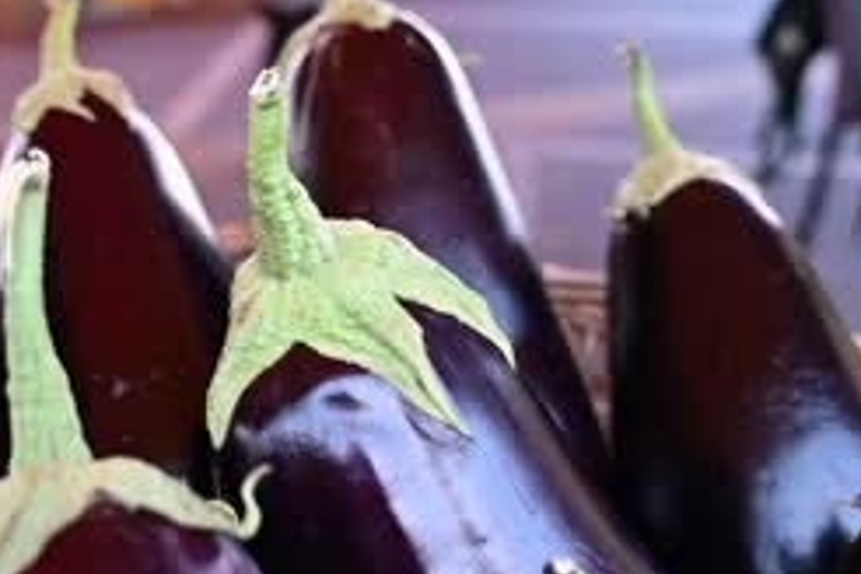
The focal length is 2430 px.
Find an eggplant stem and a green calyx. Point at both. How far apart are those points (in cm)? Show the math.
Eggplant stem: pixel (33, 341), depth ≈ 50.4 cm
Green calyx: pixel (36, 428), depth ≈ 50.0 cm
Gap across the image ≈ 1.8 cm
Depth gap = 50.4 - 50.0 = 0.4 cm
Total distance = sqrt(gap across the image^2 + depth gap^2) = sqrt(1.8^2 + 0.4^2) = 1.8 cm
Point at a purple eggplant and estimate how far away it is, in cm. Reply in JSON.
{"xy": [736, 414], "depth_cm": 65.2}
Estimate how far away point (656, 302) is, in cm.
70.4
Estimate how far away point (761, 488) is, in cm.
63.7
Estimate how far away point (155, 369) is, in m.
0.638
